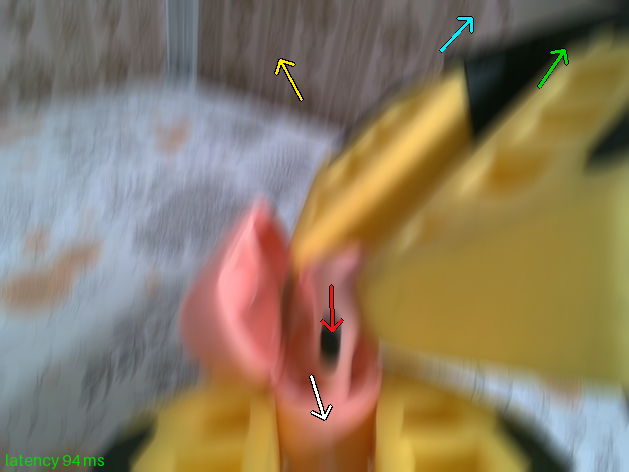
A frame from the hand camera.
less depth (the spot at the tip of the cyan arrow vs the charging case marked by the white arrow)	The charging case marked by the white arrow
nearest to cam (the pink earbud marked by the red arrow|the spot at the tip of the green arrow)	The pink earbud marked by the red arrow
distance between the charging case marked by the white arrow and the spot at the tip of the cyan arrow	63 centimeters
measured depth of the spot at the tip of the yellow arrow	68 centimeters
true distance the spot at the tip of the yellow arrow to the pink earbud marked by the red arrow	70 centimeters
